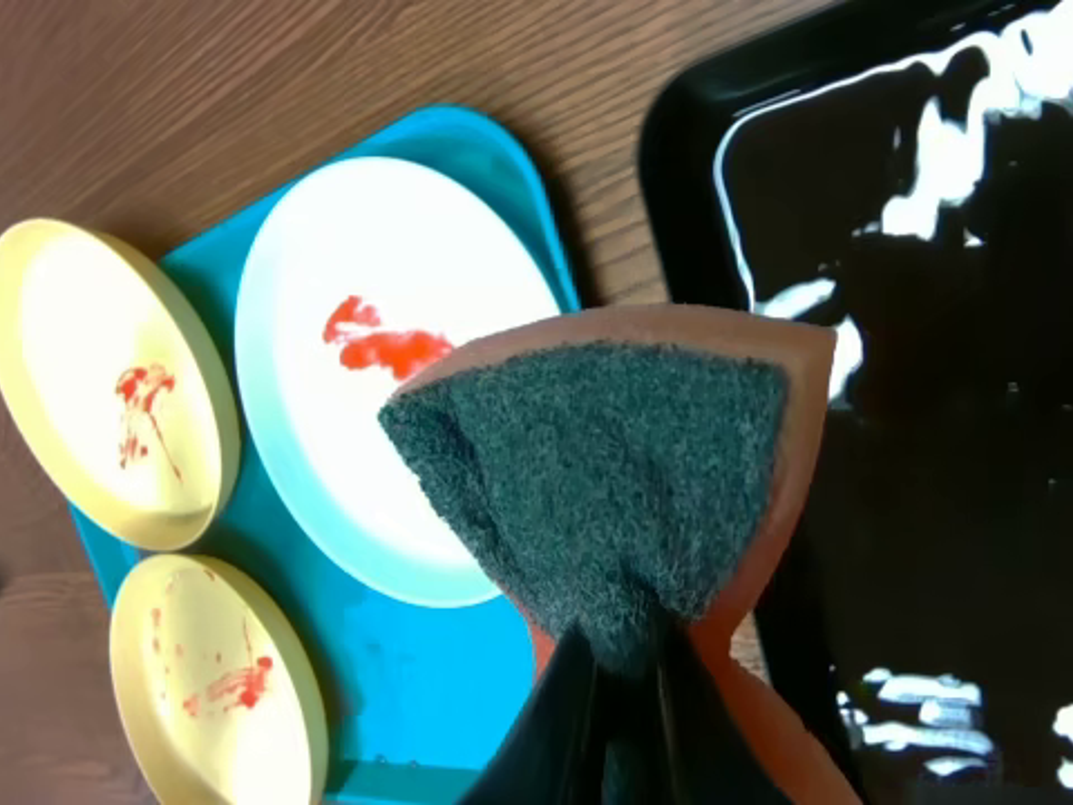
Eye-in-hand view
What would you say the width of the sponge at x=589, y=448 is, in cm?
4.0 cm.
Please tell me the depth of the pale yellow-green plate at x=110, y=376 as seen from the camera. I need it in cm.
40.9 cm.
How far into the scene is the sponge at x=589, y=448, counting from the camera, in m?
0.089 m.
